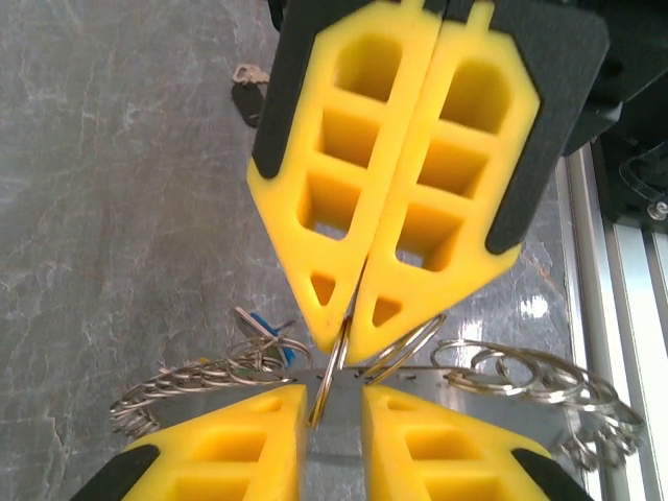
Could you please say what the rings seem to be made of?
They seem to be made of shiny metal.
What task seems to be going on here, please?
Handling metal rings with grippers
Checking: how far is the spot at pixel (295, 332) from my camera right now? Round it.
Estimated at 0.24m.
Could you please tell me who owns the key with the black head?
I'm afraid the photo can't show who owns it.
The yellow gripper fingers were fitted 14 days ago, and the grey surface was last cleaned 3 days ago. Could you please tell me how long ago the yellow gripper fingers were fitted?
14 days ago
